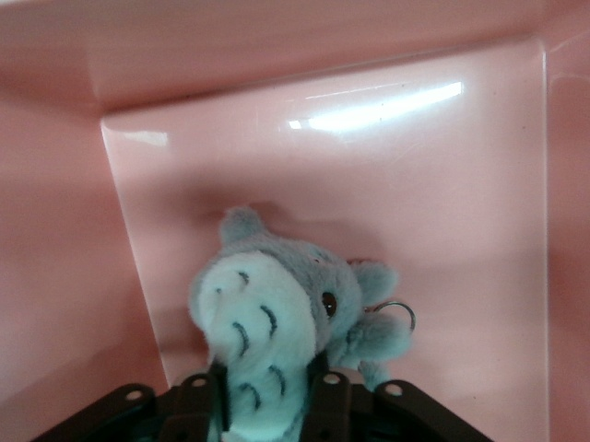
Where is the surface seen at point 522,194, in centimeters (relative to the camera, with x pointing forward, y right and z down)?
(17.4, 11.1, -1.4)

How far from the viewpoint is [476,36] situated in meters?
0.15

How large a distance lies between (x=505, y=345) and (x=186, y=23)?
0.21 metres

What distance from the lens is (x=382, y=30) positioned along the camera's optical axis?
0.421 feet

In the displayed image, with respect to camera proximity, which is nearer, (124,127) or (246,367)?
(246,367)

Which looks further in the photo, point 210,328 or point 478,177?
point 478,177

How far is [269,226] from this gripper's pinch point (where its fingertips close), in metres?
0.06

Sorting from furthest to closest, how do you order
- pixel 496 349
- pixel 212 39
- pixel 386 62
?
pixel 496 349, pixel 386 62, pixel 212 39

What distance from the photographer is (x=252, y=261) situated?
130mm

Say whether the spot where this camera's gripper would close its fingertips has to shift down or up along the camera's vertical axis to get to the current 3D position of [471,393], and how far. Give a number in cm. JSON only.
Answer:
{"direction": "down", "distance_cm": 3.7}

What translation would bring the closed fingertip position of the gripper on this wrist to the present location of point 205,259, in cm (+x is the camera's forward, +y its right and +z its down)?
(2.8, -3.9, -4.0)

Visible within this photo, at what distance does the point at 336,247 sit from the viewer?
0.609ft

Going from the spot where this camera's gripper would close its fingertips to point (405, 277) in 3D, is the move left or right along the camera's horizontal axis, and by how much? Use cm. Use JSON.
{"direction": "right", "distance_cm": 6.7}

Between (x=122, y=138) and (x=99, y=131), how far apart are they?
0.01 metres

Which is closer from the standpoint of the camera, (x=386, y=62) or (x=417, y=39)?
(x=417, y=39)

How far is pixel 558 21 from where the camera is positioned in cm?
14.3

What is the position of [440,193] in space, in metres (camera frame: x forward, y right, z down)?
(0.176, 0.071, -0.014)

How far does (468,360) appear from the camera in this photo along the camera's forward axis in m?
0.20

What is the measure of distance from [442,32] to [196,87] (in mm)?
106

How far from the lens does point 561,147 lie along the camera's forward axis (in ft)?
0.53

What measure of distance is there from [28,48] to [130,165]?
8.6 centimetres

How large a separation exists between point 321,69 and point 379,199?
0.07 metres

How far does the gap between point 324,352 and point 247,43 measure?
4.70 inches

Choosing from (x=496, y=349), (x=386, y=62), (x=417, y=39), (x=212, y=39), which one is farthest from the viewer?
(x=496, y=349)

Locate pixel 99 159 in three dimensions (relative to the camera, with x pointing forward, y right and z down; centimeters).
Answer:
(17.7, -9.9, -3.1)

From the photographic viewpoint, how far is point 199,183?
18.2 cm

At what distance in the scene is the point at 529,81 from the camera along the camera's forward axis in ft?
0.53
